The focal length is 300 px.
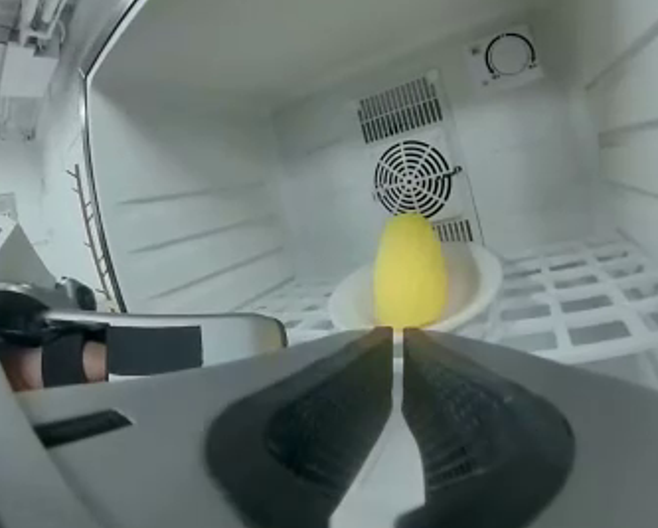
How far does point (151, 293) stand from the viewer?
251 millimetres

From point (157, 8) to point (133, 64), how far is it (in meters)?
0.070

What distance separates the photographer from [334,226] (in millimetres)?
346

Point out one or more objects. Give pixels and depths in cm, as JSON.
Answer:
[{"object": "single round fan grille", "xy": [415, 178], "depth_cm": 26.9}]

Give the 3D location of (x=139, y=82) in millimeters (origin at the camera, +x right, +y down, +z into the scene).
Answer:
(-173, -141, 215)

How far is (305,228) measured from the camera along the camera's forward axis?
0.370 m

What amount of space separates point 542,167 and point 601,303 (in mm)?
145

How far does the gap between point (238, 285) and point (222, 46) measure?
0.734 ft

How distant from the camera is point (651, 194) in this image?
0.103 meters

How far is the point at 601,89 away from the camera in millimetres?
120

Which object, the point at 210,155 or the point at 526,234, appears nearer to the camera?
the point at 526,234

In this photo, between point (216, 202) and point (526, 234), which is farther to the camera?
point (216, 202)

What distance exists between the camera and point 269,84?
0.279m

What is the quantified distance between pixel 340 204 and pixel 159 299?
0.658ft

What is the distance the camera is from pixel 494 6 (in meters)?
0.157

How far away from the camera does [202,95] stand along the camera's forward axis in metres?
0.269

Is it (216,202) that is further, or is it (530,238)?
(216,202)

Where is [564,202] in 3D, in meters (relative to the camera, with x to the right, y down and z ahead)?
(0.203, -0.043, 0.206)
